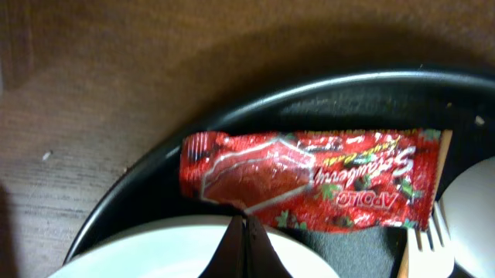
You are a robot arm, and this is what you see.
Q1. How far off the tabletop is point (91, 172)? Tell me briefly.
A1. Point (91, 172) is 0.0 centimeters above the tabletop.

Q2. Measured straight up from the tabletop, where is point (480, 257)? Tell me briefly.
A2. Relative to the tabletop, the height of point (480, 257) is 3.3 centimeters.

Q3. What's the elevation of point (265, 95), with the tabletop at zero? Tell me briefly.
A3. Measured up from the tabletop, point (265, 95) is at 2.1 centimeters.

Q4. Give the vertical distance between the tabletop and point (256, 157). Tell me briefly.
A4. Measured up from the tabletop, point (256, 157) is at 1.6 centimeters.

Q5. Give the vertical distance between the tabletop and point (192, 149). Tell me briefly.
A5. Point (192, 149) is 2.2 centimeters above the tabletop.

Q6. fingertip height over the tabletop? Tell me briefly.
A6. The fingertips are 4.9 centimeters off the tabletop.

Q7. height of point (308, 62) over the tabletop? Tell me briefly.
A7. Relative to the tabletop, the height of point (308, 62) is 0.0 centimeters.

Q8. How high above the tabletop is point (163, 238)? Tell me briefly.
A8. Point (163, 238) is 3.0 centimeters above the tabletop.

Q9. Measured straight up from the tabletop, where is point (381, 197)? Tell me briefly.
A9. Measured up from the tabletop, point (381, 197) is at 1.5 centimeters.

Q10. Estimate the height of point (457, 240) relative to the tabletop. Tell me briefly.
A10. Relative to the tabletop, the height of point (457, 240) is 2.1 centimeters.

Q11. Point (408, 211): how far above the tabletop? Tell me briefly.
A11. Measured up from the tabletop, point (408, 211) is at 1.7 centimeters.

